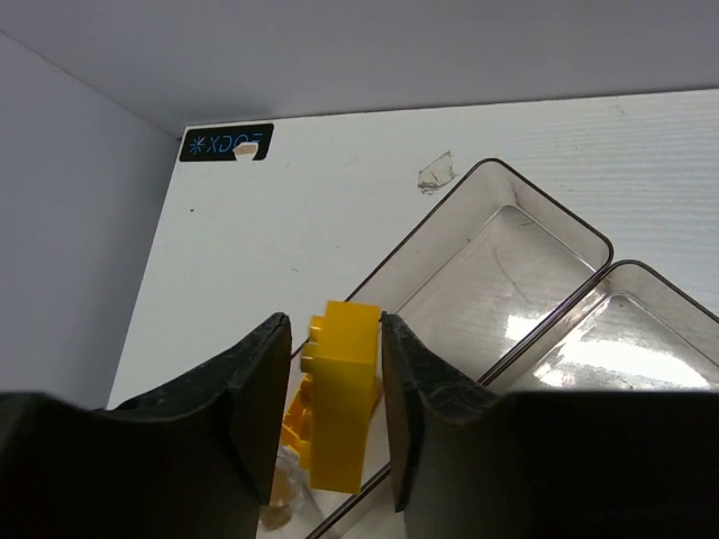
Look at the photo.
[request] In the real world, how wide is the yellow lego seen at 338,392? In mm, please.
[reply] 24 millimeters.
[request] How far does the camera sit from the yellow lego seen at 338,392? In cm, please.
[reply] 13.7 centimeters.
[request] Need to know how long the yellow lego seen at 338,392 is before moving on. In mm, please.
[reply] 69 millimeters.
